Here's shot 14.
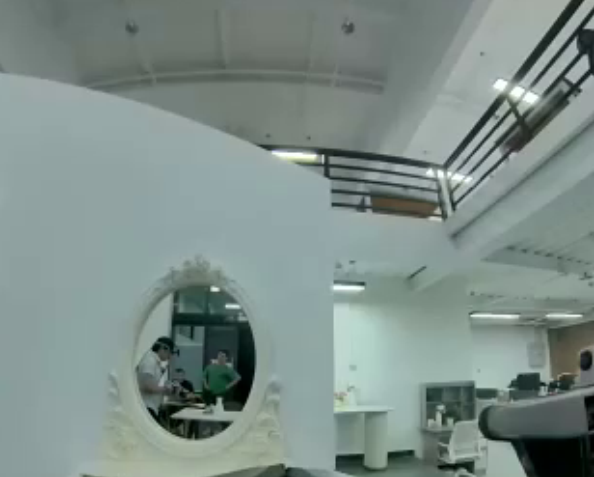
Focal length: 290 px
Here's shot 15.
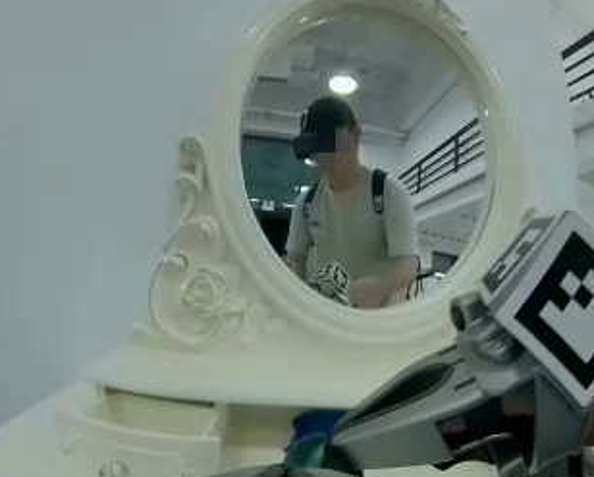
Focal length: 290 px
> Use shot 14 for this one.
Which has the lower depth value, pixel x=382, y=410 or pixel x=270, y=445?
pixel x=270, y=445
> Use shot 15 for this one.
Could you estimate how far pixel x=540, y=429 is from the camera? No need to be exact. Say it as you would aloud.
nine centimetres
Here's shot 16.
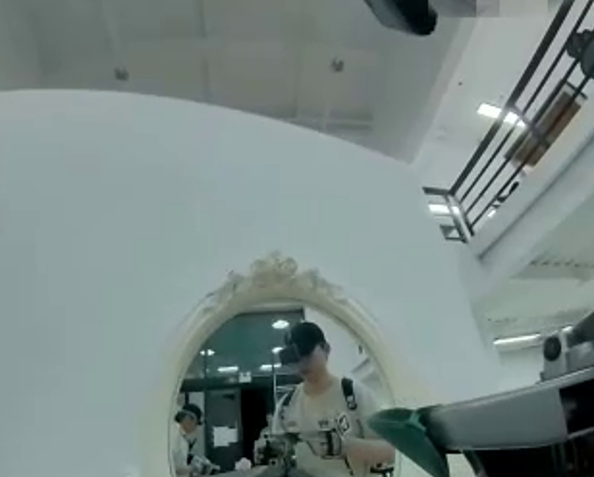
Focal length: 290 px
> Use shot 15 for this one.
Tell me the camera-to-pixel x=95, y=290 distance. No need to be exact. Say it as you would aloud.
forty-one centimetres
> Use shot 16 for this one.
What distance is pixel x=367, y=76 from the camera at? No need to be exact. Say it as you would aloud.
four hundred twenty-two centimetres
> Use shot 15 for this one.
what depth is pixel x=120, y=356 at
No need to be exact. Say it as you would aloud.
thirty-four centimetres
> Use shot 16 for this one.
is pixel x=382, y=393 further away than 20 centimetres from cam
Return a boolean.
true
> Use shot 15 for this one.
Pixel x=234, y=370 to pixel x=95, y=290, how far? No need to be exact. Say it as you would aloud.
twenty-six centimetres
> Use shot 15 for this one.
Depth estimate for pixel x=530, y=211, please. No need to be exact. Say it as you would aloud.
forty-six centimetres
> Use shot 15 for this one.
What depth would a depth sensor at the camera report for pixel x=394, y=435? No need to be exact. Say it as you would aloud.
thirteen centimetres
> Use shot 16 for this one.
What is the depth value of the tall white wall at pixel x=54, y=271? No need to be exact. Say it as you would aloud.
sixty centimetres
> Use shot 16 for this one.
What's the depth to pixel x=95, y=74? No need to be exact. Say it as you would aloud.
three hundred forty-eight centimetres
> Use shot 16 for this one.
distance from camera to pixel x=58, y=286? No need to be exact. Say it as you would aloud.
fifty-eight centimetres
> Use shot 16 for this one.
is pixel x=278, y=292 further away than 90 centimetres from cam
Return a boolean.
false
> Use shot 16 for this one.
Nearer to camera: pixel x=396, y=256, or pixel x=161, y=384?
pixel x=161, y=384
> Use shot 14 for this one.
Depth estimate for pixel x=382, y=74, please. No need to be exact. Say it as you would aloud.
four hundred fifty-seven centimetres
